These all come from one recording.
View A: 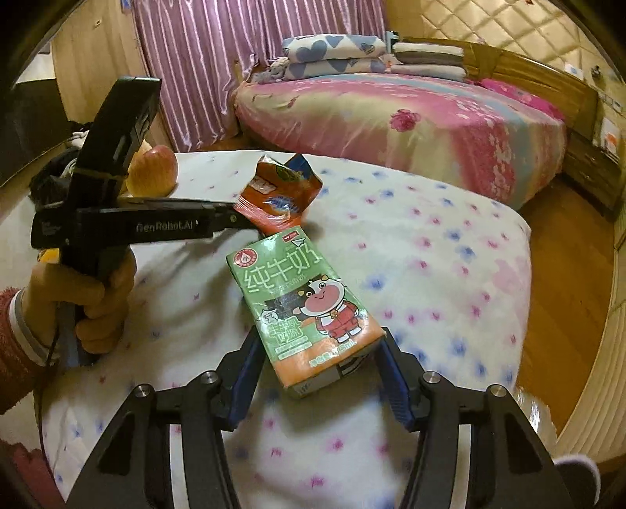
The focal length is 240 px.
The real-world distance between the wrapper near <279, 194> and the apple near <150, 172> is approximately 24.1 cm.
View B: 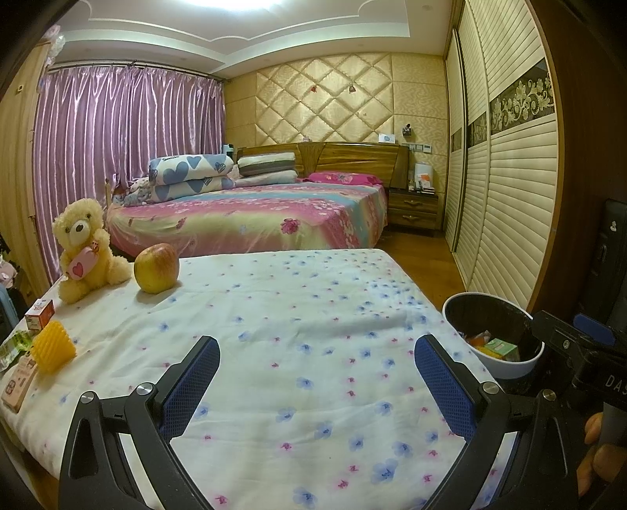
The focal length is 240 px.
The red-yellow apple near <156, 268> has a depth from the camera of 33.9 cm.
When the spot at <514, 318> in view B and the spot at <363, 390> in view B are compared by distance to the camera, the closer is the spot at <363, 390> in view B.
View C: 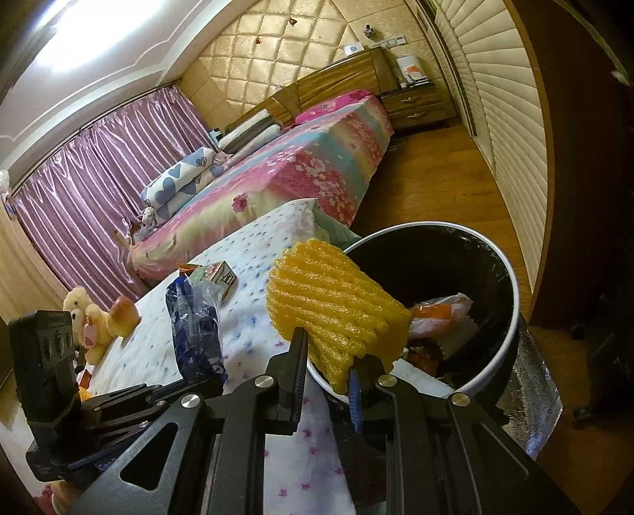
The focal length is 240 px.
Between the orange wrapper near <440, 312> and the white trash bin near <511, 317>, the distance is 10.9 cm.
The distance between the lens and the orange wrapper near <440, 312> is 24.4 cm.
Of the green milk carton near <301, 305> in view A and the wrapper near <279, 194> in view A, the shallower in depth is the green milk carton.
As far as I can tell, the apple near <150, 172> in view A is 26.0 cm from the camera.
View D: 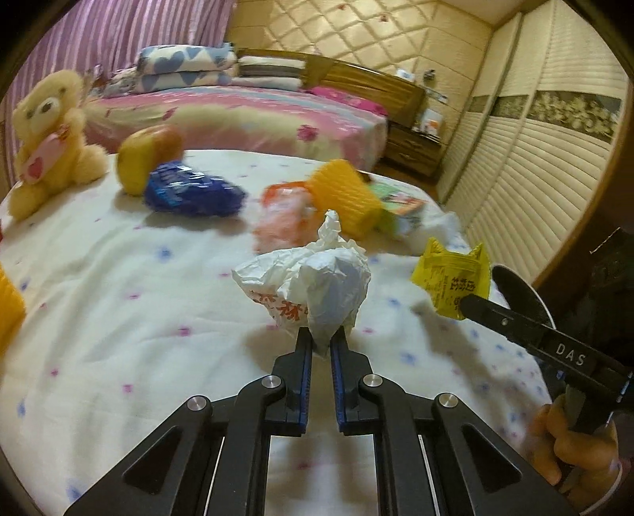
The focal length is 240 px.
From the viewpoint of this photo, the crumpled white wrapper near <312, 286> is 9.1 cm away.
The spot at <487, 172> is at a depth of 112.7 cm.
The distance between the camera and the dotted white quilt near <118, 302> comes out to 13.0 cm.
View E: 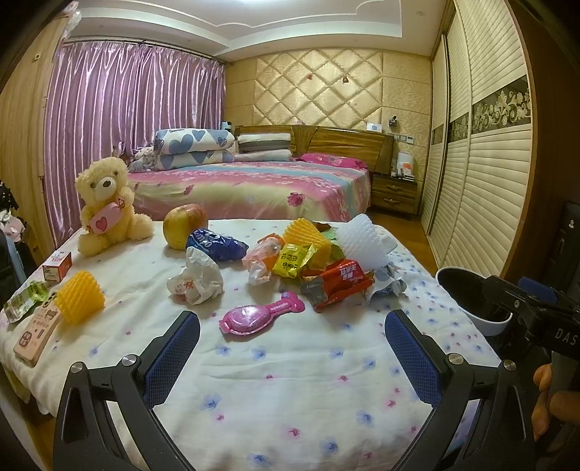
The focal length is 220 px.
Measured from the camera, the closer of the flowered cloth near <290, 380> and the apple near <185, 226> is the flowered cloth.
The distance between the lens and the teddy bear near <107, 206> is 33.7 cm.
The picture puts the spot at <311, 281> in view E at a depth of 26.5 cm.
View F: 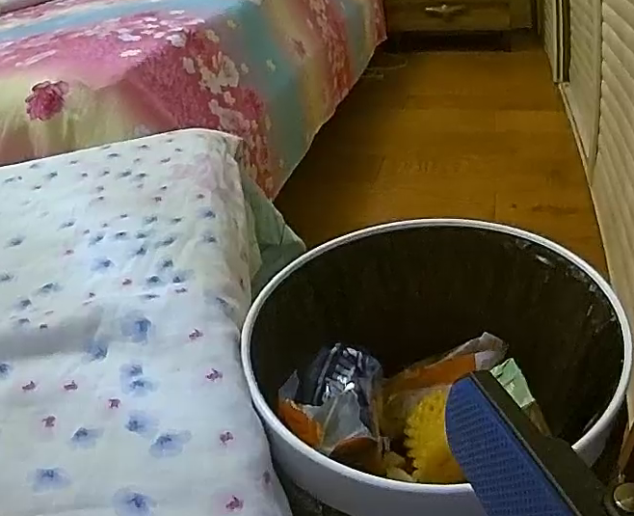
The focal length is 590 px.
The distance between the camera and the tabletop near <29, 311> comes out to 30.0 cm.
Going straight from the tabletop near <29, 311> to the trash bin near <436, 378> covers 24.4 cm.
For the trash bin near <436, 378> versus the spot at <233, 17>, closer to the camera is the trash bin near <436, 378>.
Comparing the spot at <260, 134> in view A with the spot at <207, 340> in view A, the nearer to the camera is the spot at <207, 340> in view A.
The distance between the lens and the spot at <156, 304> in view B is 32.6 cm.
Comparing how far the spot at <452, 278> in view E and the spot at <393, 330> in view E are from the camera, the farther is the spot at <452, 278> in view E.
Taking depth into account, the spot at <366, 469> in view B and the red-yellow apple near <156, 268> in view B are 39.6 cm apart.
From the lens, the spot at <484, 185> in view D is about 113.4 cm away.
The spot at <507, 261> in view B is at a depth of 75.6 cm.
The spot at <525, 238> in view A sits 15.2 cm from the camera.
